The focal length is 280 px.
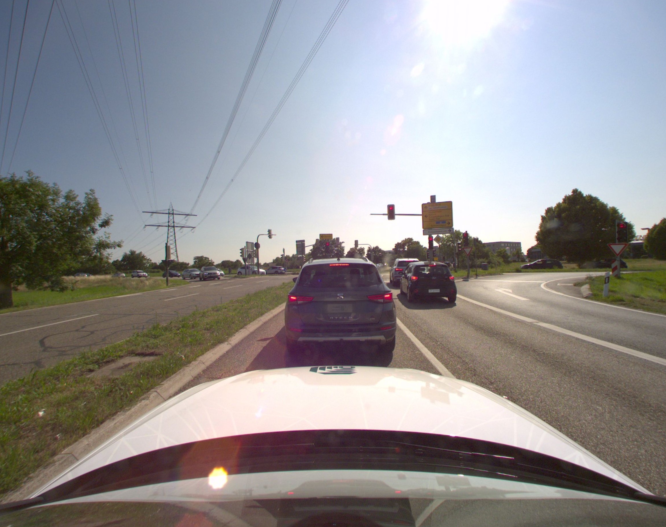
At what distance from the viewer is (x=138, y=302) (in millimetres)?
11551

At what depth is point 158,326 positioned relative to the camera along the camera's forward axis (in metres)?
5.77

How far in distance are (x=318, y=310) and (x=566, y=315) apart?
7.32 meters

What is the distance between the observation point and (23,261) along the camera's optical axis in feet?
36.0

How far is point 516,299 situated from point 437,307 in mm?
4069

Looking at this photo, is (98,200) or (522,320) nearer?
(522,320)

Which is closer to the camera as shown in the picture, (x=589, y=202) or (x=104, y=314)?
(x=104, y=314)

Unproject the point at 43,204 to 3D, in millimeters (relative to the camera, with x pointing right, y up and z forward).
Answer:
(-12069, 2443, 11389)

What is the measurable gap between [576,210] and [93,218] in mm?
48674

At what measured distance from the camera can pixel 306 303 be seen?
4.16 metres

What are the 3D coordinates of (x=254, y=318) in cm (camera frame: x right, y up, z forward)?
(-198, -137, 703)

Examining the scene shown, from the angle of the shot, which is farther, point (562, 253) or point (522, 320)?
point (562, 253)

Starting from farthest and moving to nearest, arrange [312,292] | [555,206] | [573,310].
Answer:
[555,206]
[573,310]
[312,292]

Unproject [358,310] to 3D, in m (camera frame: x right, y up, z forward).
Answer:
(0.37, -0.67, 4.09)

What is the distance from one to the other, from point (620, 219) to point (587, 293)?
36.3 m

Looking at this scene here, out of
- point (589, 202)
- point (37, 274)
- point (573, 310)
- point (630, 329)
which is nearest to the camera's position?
point (630, 329)

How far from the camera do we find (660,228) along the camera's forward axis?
69.4m

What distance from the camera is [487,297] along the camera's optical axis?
10.9m

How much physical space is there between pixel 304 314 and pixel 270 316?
3981 mm

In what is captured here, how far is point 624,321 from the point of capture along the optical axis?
266 inches

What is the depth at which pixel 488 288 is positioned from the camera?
14417 mm

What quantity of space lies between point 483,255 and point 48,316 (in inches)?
3032

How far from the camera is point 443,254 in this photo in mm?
67717
